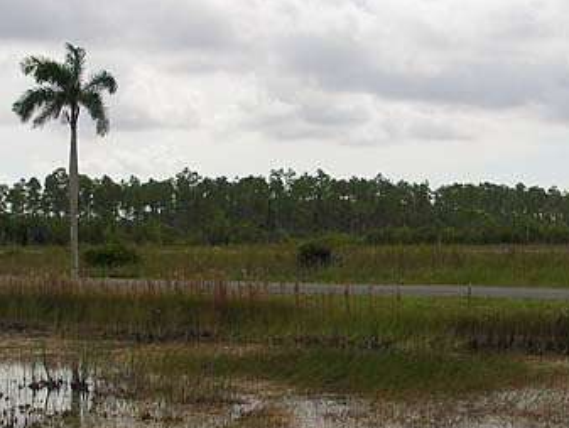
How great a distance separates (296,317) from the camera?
17.6m

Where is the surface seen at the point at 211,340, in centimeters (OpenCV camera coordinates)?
(-139, 245, 1754)

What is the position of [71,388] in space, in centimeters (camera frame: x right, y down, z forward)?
(-302, 248, 1302)

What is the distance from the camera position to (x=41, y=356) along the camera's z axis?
645 inches

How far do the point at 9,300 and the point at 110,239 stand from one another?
128 ft

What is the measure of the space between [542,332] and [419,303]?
12.7 ft

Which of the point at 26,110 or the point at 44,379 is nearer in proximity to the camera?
the point at 44,379

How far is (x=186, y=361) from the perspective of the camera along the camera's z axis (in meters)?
14.9

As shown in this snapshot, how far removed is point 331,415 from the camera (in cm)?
1088

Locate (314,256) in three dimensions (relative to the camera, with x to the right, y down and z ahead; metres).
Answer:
(1.20, 1.67, 35.57)

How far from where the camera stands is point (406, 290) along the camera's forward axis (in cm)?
2338

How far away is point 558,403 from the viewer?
36.1 feet

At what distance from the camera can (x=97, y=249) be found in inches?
1556

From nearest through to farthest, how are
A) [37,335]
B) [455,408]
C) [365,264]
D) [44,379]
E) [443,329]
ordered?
[455,408]
[44,379]
[443,329]
[37,335]
[365,264]

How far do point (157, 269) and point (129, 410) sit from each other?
885 inches

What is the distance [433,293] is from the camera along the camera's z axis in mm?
22137

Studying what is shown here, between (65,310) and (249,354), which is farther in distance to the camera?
(65,310)

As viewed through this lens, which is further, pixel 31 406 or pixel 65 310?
pixel 65 310

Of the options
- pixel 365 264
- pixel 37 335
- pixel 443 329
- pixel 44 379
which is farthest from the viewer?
pixel 365 264

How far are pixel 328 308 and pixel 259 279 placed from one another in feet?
18.3

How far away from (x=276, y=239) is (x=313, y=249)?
31937mm

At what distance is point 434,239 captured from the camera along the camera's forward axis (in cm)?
5579

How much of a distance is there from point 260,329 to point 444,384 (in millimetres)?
5693
